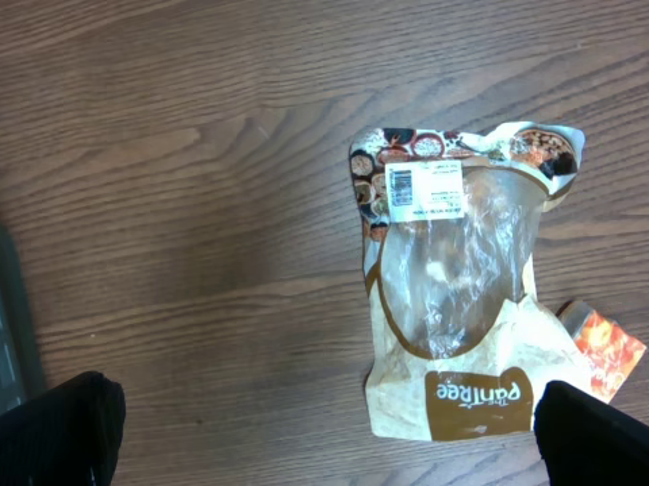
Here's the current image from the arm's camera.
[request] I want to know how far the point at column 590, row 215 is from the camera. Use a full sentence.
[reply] The point at column 590, row 215 lies at roughly 12.4 in from the camera.
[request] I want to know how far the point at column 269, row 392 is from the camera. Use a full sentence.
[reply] The point at column 269, row 392 lies at roughly 13.1 in from the camera.
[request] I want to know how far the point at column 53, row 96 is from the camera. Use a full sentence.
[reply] The point at column 53, row 96 lies at roughly 12.5 in from the camera.
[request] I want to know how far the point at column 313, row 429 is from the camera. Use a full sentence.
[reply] The point at column 313, row 429 lies at roughly 13.1 in from the camera.
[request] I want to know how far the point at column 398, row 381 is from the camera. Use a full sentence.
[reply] The point at column 398, row 381 lies at roughly 11.9 in from the camera.
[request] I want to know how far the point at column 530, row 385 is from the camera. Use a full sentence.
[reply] The point at column 530, row 385 lies at roughly 10.8 in from the camera.
